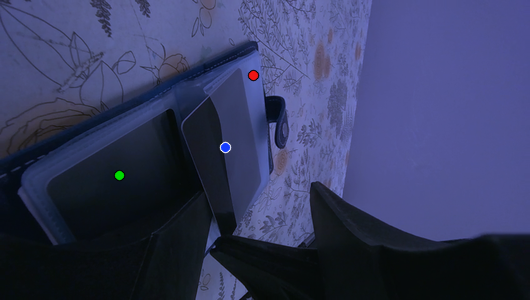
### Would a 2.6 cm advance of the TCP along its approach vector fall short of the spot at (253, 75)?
yes

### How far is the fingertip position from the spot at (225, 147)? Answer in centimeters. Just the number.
3.1

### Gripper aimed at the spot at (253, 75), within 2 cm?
no

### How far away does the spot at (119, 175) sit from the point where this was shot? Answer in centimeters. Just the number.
9.2

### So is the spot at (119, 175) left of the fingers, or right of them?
left

